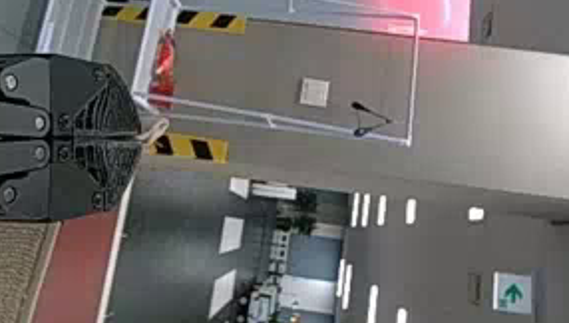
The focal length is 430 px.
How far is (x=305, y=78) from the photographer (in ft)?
6.542

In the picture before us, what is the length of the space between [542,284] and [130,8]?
9.354 feet

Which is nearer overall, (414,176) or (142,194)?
(414,176)

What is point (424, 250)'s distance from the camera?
535.3 centimetres

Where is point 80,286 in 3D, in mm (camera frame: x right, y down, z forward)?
(-1155, 702, 2471)

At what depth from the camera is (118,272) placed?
298.5cm

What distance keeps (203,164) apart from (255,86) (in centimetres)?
50.4

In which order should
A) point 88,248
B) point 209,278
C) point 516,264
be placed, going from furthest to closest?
point 209,278, point 516,264, point 88,248

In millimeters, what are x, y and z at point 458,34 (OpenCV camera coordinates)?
(846, -615, 2053)

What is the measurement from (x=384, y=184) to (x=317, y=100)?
1.797ft

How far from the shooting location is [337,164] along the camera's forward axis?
192.1cm

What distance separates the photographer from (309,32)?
2.040 metres

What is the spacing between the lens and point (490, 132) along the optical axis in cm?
190.3

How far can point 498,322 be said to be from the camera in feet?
10.566

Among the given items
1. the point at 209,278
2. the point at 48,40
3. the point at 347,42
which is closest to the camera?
the point at 48,40

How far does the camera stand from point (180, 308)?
467.3 cm

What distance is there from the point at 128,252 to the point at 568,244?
2.811 meters

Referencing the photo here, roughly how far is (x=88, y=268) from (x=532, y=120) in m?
2.460

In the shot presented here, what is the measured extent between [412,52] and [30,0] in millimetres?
1640

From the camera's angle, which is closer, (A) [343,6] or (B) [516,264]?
(A) [343,6]

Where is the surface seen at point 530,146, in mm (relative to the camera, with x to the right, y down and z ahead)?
(1082, -67, 1884)

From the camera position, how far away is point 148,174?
10.724 ft

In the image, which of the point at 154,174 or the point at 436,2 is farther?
the point at 154,174
